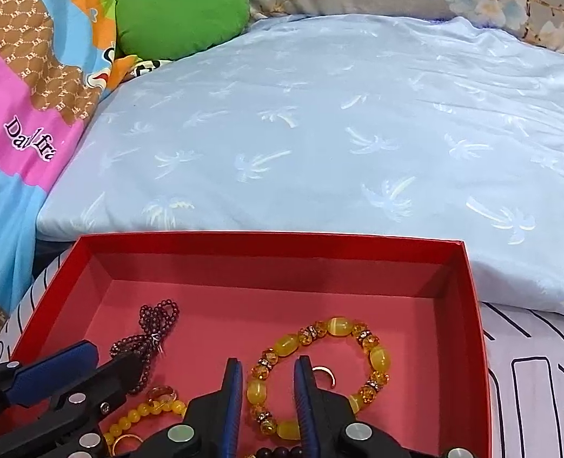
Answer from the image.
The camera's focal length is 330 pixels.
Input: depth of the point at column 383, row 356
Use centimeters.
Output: 15.9
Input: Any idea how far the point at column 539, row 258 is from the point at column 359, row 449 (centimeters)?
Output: 17.0
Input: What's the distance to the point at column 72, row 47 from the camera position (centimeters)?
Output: 44.8
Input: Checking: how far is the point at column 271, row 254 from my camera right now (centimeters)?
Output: 18.6
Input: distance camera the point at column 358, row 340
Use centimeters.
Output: 17.1
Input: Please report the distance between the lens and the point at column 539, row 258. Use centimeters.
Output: 15.7
